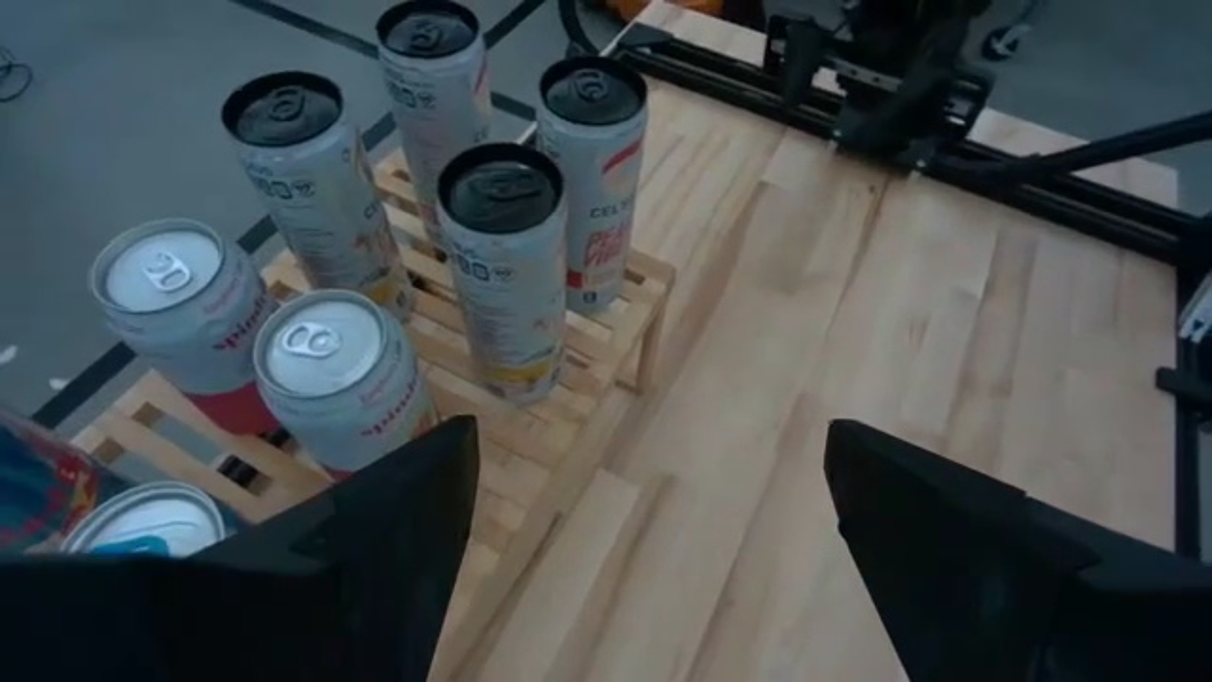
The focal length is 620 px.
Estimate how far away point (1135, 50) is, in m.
2.459
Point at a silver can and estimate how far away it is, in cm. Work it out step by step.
Pixel: (502, 211)
Edge pixels: (453, 273), (563, 273)
Size in pixels = 563 - 453 = 110 px
Physical size ~ 5.0 cm
Distance = focal length * physical size / size in pixels = 620 * 5.0 / 110 = 28.2 cm
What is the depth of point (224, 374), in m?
0.304
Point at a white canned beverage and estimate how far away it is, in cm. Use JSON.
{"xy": [591, 88], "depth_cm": 30.9}
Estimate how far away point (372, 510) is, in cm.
6.9
